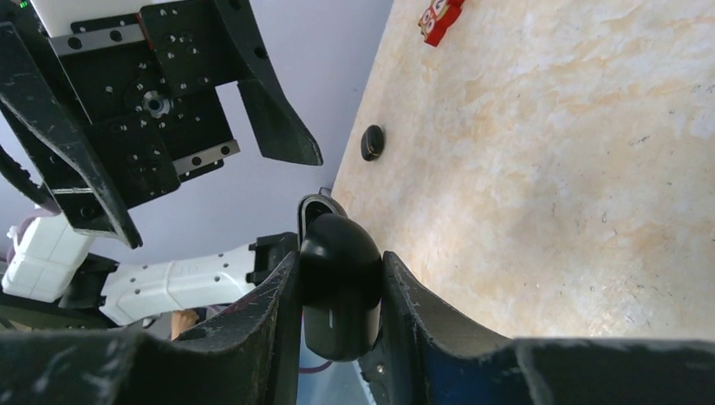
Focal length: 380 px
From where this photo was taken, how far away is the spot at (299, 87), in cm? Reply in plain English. Somewhere near 70.7 centimeters.
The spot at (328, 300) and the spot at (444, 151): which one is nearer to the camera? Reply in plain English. Closer: the spot at (328, 300)
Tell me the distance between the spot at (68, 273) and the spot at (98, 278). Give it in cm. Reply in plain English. The distance is about 5.6 centimeters.
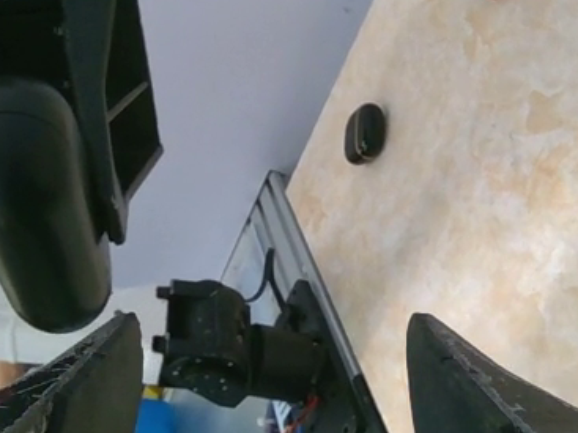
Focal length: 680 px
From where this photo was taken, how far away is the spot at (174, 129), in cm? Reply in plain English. Somewhere near 79.4 centimeters.
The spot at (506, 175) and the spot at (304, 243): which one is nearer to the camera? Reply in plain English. Closer: the spot at (506, 175)
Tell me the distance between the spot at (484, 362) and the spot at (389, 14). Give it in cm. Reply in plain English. The distance is about 59.4 centimeters.
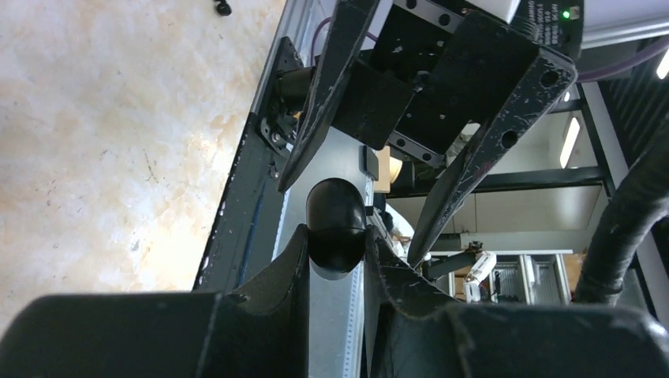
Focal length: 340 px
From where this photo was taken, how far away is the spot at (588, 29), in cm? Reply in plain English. Somewhere near 70.9 centimeters.
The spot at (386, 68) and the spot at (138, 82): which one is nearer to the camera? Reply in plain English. Closer: the spot at (386, 68)
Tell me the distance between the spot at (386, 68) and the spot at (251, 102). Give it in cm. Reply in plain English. The distance is about 29.4 centimeters.
